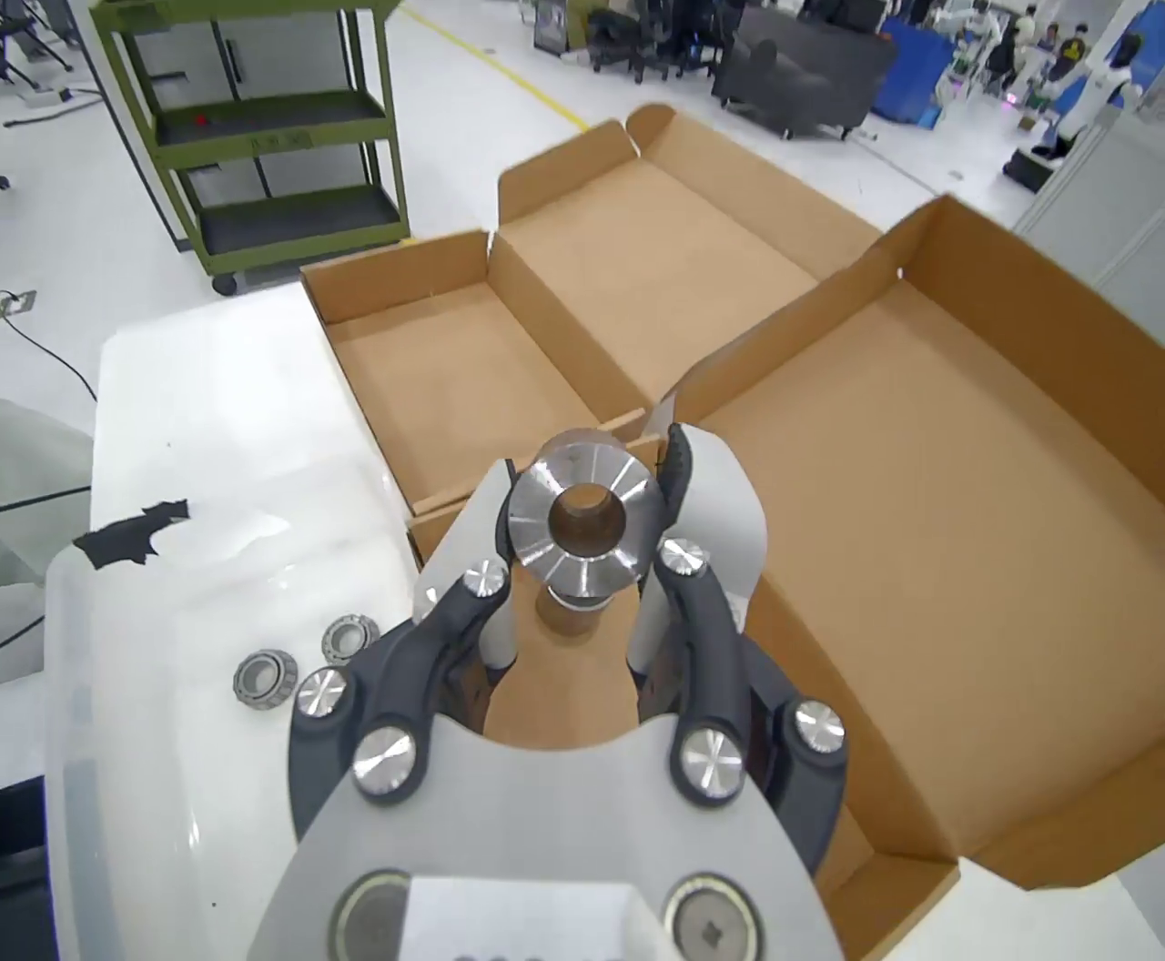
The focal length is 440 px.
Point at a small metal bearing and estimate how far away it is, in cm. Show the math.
Position in the image: (265, 679)
Edge pixels: (265, 650), (265, 709)
Span in pixels = 709 − 650 = 59 px
Real span ≈ 3.7 cm
Distance from the camera = focal length × real span ÷ span in pixels = 440 × 3.7 ÷ 59 = 27.6 cm
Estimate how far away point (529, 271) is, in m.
0.462
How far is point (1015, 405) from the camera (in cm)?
23.8
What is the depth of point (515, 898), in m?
0.044
